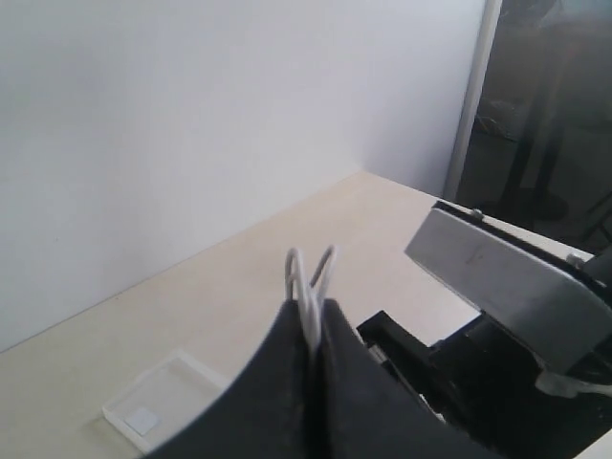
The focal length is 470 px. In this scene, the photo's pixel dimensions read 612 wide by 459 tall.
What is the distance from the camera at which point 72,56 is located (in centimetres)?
53.9

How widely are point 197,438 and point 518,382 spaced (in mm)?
184

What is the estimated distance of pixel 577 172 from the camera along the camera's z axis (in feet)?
8.737

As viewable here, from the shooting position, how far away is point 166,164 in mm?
695

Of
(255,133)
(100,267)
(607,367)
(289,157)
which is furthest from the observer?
(289,157)

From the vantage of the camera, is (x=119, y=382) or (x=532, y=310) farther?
(x=119, y=382)

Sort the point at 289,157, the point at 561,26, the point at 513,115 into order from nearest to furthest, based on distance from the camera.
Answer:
the point at 289,157 < the point at 561,26 < the point at 513,115

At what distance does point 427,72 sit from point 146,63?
2.762 feet

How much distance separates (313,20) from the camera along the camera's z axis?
828 mm

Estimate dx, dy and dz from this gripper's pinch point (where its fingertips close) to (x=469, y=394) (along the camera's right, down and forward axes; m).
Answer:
(0.072, 0.051, 0.091)

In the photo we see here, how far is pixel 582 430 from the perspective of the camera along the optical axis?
0.664 ft

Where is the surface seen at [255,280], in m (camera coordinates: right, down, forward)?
(-0.078, 0.117, 0.758)

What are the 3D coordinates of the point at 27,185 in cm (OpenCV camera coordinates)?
(-32.2, -2.6, 55.2)

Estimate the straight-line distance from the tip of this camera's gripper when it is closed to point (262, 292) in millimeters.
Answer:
624

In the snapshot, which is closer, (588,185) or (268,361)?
(268,361)

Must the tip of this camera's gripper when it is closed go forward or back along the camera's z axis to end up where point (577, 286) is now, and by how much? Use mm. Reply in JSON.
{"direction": "forward", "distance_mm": 57}

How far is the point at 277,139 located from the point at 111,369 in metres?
0.472

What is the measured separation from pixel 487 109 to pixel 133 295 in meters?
2.792

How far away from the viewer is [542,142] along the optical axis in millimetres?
2628

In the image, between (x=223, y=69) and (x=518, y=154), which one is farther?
(x=518, y=154)

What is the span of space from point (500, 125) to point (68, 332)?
111.38 inches

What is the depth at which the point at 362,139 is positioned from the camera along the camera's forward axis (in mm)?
1109

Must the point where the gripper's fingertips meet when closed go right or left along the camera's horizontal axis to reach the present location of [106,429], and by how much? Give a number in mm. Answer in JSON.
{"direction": "left", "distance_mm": 217}

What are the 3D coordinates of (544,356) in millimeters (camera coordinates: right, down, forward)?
(92, 57, 182)

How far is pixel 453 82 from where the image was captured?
139.7cm

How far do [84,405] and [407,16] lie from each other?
96.7 centimetres

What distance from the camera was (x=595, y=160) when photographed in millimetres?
2602
